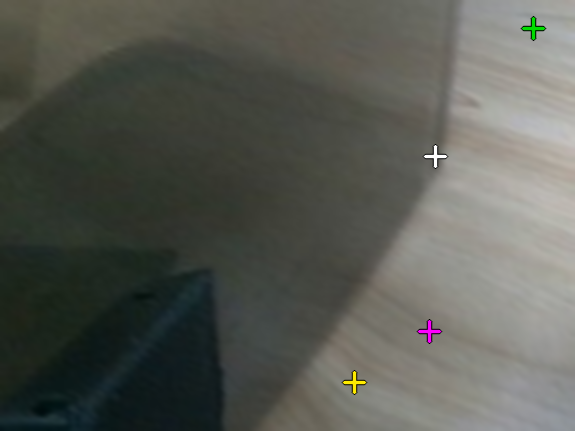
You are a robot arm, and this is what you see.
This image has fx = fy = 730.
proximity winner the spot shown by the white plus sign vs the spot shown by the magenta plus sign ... the spot shown by the magenta plus sign
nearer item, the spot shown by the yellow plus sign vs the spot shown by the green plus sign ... the spot shown by the yellow plus sign
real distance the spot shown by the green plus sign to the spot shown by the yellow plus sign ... 137 millimetres
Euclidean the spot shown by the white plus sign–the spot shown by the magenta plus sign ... 52 millimetres
